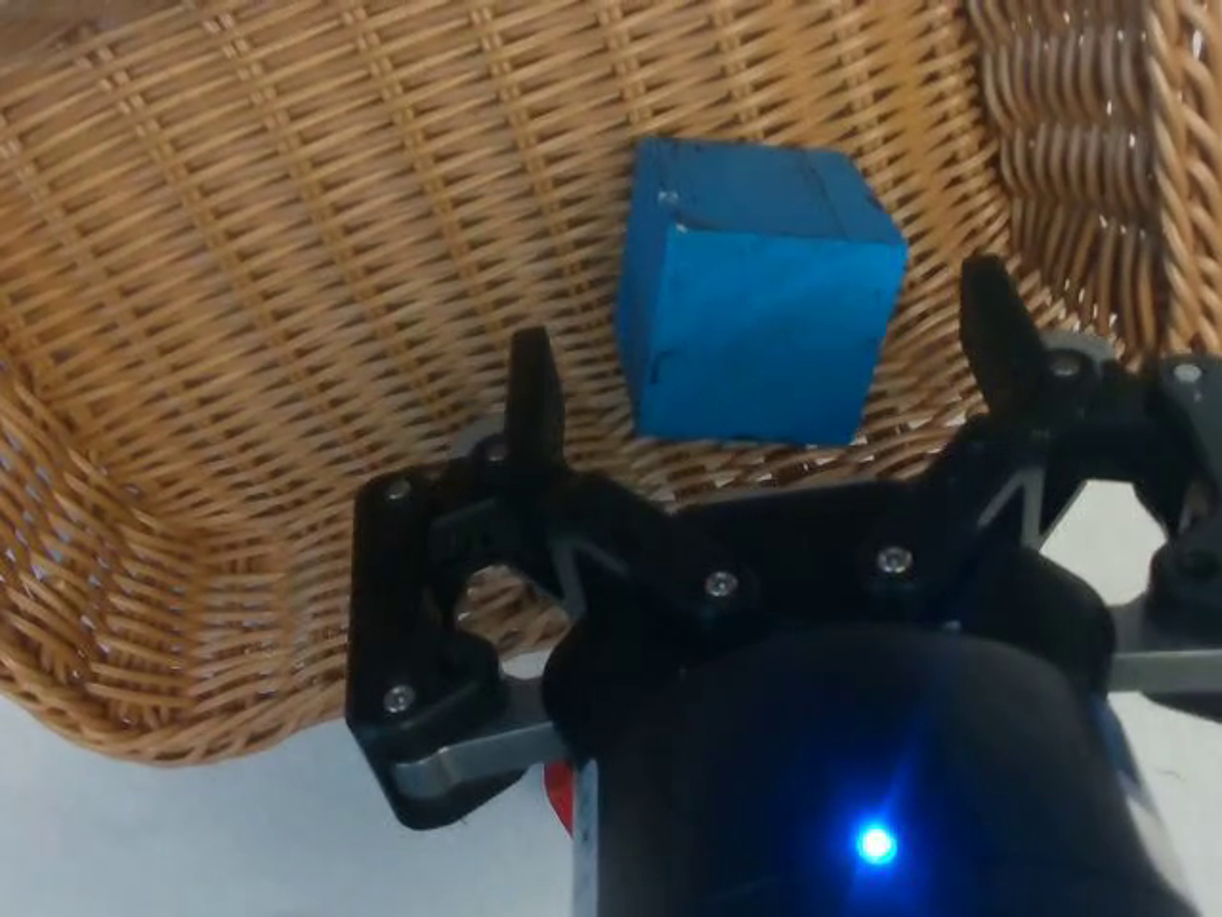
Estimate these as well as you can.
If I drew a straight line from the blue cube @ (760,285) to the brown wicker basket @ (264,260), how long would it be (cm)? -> 12 centimetres
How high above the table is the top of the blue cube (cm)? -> 6 centimetres
